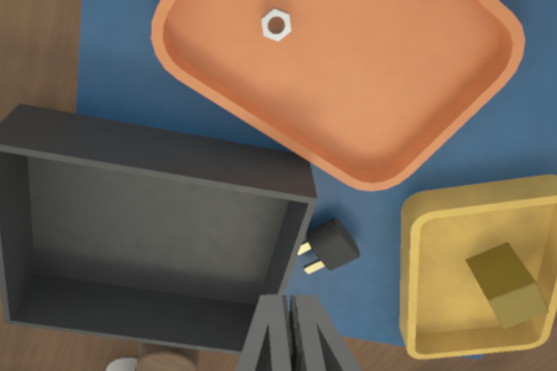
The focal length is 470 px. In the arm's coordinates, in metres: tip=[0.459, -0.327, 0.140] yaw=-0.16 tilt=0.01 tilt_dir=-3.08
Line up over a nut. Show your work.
Nut: at (281, 31)
Going straight down, the gripper lands at: (261, 30)
Error right in the image ≈ 0.011 m
Error up in the image ≈ 0.001 m
Image right, in the arm's axes = (cos(yaw), sin(yaw)) = (cos(-0.16), sin(-0.16)) = (0.987, -0.159)
Image up, in the arm's axes = (-sin(yaw), cos(yaw)) = (0.159, 0.987)
Move = error right × image right + error up × image up = 0.011 × (0.987, -0.159) + 0.001 × (0.159, 0.987) = (0.011, -0.001) m
New position = tip + move = (0.459, -0.327) + (0.011, -0.001) = (0.470, -0.328) m
Length of the move = √(0.011² + (-0.001)²) = 0.011 m
Lined up before moving (within 0.02 m)? 0.011 < 0.02, so yes
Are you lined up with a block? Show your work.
Block: at (507, 286)
Going straight down, the gripper lands at: (261, 30)
Error right in the image ≈ 0.183 m
Error up in the image ≈ -0.171 m
Image right, in the arm's axes = (cos(yaw), sin(yaw)) = (cos(-0.16), sin(-0.16)) = (0.987, -0.159)
Image up, in the arm's axes = (-sin(yaw), cos(yaw)) = (0.159, 0.987)
Move = error right × image right + error up × image up = 0.183 × (0.987, -0.159) + (-0.171) × (0.159, 0.987) = (0.153, -0.198) m
New position = tip + move = (0.459, -0.327) + (0.153, -0.198) = (0.612, -0.525) m
Length of the move = √(0.153² + (-0.198)²) = 0.250 m
Lined up (within 0.02 m)? 0.250 ≥ 0.02, so no
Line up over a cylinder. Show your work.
Cylinder: at (166, 360)
Going straight down, the gripper lands at: (261, 30)
Error right in the image ≈ -0.075 m
Error up in the image ≈ -0.274 m
Image right, in the arm's axes = (cos(yaw), sin(yaw)) = (cos(-0.16), sin(-0.16)) = (0.987, -0.159)
Image up, in the arm's axes = (-sin(yaw), cos(yaw)) = (0.159, 0.987)
Move = error right × image right + error up × image up = -0.075 × (0.987, -0.159) + (-0.274) × (0.159, 0.987) = (-0.118, -0.259) m
New position = tip + move = (0.459, -0.327) + (-0.118, -0.259) = (0.341, -0.586) m
Length of the move = √((-0.118)² + (-0.259)²) = 0.285 m
Lined up before moving (within 0.02 m)? 0.285 ≥ 0.02, so no
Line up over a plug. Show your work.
Plug: at (329, 246)
Going straight down, the gripper lands at: (261, 30)
Error right in the image ≈ 0.055 m
Error up in the image ≈ -0.153 m
Image right, in the arm's axes = (cos(yaw), sin(yaw)) = (cos(-0.16), sin(-0.16)) = (0.987, -0.159)
Image up, in the arm's axes = (-sin(yaw), cos(yaw)) = (0.159, 0.987)
Move = error right × image right + error up × image up = 0.055 × (0.987, -0.159) + (-0.153) × (0.159, 0.987) = (0.030, -0.160) m
New position = tip + move = (0.459, -0.327) + (0.030, -0.160) = (0.489, -0.487) m
Length of the move = √(0.030² + (-0.160)²) = 0.163 m
Lined up before moving (within 0.02 m)? 0.163 ≥ 0.02, so no
